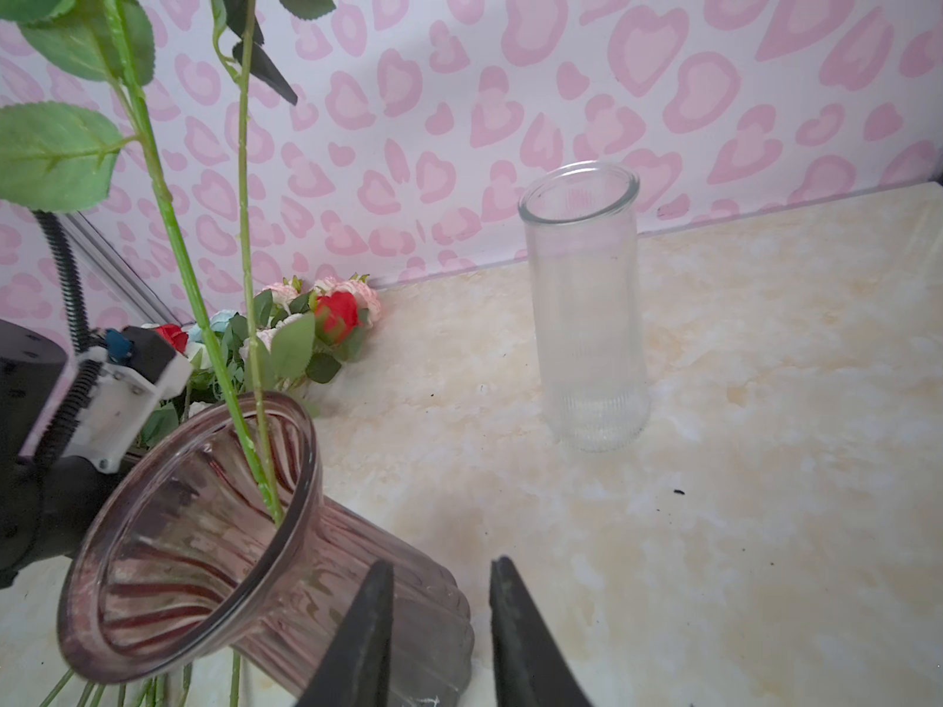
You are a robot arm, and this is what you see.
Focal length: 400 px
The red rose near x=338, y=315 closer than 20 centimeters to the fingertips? no
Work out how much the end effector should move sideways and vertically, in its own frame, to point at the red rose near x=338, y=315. left: 11.8 centimeters / down: 9.1 centimeters
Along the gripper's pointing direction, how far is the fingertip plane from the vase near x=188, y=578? 4.4 centimeters
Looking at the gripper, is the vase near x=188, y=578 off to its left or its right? left
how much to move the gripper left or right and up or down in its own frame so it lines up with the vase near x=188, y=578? left: 9.9 centimeters / down: 5.9 centimeters
